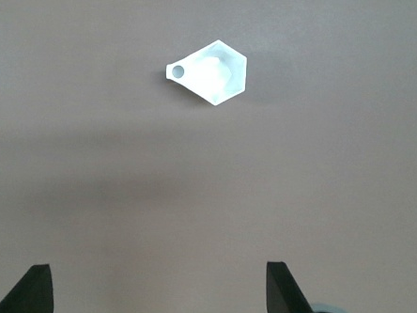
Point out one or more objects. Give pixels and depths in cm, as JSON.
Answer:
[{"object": "cup", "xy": [210, 74], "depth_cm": 56.7}]

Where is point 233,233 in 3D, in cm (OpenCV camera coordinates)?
(4.2, 13.2, 63.8)

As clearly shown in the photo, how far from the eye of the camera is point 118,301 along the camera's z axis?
65.9 centimetres

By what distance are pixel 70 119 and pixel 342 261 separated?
1.727 feet

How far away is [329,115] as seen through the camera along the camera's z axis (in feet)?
1.980

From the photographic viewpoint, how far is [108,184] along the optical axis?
24.24 inches

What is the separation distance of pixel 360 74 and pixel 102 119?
42.4 centimetres

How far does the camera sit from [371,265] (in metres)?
0.655

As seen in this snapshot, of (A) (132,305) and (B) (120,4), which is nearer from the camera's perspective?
(B) (120,4)

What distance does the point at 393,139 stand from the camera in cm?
61.0

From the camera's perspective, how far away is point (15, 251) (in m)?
0.634

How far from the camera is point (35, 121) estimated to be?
590 millimetres

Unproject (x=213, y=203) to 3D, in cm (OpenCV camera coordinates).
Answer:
(0.6, 7.9, 62.7)

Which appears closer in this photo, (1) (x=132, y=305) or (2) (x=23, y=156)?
(2) (x=23, y=156)

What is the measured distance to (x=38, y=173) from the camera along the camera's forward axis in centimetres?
60.8

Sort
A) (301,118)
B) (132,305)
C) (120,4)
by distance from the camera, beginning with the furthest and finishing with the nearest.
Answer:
(132,305)
(301,118)
(120,4)

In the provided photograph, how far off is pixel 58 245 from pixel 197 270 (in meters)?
0.251

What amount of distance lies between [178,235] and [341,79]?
0.374 m
